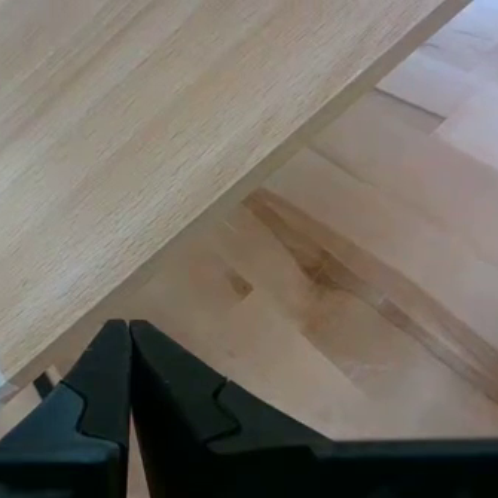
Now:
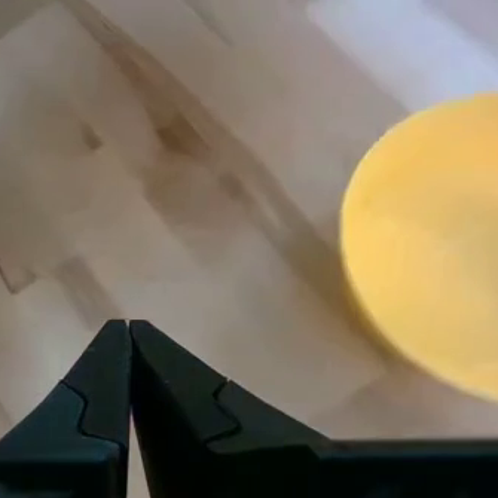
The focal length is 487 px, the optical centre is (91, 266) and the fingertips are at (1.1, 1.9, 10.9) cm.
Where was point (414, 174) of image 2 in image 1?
out of view
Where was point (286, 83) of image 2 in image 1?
[433, 208]
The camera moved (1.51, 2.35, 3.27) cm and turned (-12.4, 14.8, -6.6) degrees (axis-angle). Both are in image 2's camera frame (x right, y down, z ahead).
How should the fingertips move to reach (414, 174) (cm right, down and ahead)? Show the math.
Match in image 1: out of view, so can't triangulate
Estimated depth ≈ 21.3 cm
Right of the camera ≈ 14.3 cm
Down from the camera ≈ -4.1 cm
Offset = (right, down, depth) - fingertips = (14.3, -4.1, 21.3) - (1.1, 1.9, 10.9) = (13.2, -6.0, 10.4) cm
Is that point where the fingertips would close? no
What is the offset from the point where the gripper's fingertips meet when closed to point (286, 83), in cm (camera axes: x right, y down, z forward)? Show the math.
Match in image 1: (433, 208)
Lens distortion: small
With the camera's turn undone = (433, 208) rotated by (12.4, -14.8, 6.6) degrees = (289, 142)
Shift in y = 142 - 83 = 59 px
Pixels from centre = 142 - 266 = -124 px
Depth = (focal length * move down - pixels from centre * move ahead) / shift = (487 * 2.35 - (-124) * 3.27) / 59 = (1144.45 - (-405.48)) / 59 = 1549.93 / 59 = 26.3 cm
Right of the camera = (x - centre x) * depth / focal length = (286 - 91) * 26.3 / 487 = 10.5 cm
Down from the camera = (y - centre y) * depth / focal length = (83 - 266) * 26.3 / 487 = -9.9 cm
Offset = (right, down, depth) - fingertips = (10.5, -9.9, 26.3) - (1.1, 1.9, 10.9) = (9.4, -11.8, 15.4) cm
Is that point where the fingertips would close? no
